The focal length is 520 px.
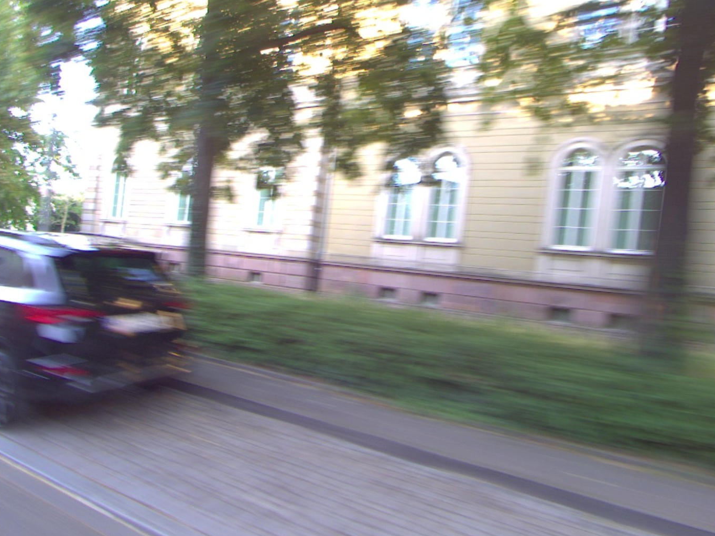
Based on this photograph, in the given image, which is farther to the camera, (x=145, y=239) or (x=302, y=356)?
(x=145, y=239)

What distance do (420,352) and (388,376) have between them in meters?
0.44

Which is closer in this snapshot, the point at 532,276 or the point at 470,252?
the point at 532,276

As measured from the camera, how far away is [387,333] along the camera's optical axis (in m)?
5.89

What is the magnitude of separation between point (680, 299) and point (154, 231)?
24934 millimetres

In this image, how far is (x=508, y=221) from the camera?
17886mm

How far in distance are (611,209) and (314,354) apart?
532 inches

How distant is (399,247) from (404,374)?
14291mm

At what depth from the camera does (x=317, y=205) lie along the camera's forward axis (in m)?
21.5

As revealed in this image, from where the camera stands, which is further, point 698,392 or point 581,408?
point 581,408

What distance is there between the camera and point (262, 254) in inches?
879

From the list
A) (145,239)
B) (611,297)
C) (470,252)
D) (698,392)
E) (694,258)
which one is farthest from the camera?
(145,239)

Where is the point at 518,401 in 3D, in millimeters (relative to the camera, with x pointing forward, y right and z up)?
(4866, 1533, -1223)

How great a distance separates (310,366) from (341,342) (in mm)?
574

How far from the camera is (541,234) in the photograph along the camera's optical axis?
17.3 metres

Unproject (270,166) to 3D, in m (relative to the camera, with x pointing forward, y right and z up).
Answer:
(10.86, -1.81, 2.01)

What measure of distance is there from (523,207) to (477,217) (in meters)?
1.58

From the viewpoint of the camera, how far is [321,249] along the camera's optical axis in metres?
21.6

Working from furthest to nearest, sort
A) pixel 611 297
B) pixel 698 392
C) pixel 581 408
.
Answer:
1. pixel 611 297
2. pixel 581 408
3. pixel 698 392

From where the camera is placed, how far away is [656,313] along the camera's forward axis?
526 cm

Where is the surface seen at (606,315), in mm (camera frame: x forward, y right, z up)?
(16021, 7722, -1412)

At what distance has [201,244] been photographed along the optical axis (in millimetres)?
8921

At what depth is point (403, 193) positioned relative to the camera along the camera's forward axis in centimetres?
1219
